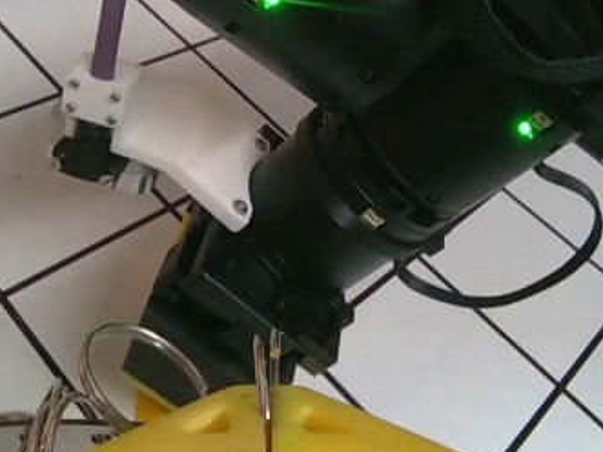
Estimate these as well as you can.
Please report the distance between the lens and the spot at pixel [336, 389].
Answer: The camera is 34.7 centimetres from the spot at pixel [336, 389].
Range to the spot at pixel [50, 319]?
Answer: 32.0 centimetres from the camera.
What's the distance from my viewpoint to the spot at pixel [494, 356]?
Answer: 39.0 centimetres, roughly.
